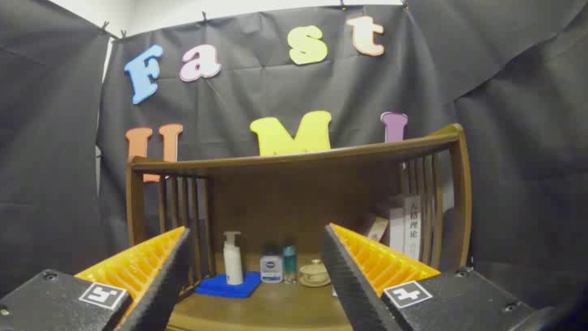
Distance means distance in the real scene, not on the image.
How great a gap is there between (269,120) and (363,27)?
0.776m

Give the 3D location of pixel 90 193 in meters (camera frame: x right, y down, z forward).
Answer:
(-0.970, 0.206, 0.982)

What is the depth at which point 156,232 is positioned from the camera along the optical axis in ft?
3.382

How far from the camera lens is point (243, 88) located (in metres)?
1.142

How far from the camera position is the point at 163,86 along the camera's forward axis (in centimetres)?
116.2

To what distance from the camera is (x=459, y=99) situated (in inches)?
36.62

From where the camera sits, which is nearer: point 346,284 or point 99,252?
point 346,284

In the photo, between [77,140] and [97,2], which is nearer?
[77,140]

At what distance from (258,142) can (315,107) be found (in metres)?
0.301

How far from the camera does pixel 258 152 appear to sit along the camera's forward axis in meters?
1.099

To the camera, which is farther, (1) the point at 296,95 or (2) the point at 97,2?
(2) the point at 97,2

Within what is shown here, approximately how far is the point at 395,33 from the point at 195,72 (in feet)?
3.602

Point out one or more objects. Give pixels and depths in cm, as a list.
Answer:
- wooden cabinet (294, 187): 71.1 cm
- saucer (315, 282): 60.6 cm
- small white jar (271, 268): 66.2 cm
- white pump bottle (233, 258): 64.0 cm

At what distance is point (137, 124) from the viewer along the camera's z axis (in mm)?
1131

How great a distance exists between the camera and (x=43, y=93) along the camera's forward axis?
28.08 inches

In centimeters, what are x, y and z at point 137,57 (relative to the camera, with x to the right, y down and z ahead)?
(-92.1, -70.8, 120.1)

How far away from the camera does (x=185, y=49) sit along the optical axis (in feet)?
3.967

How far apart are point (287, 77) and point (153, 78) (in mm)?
729
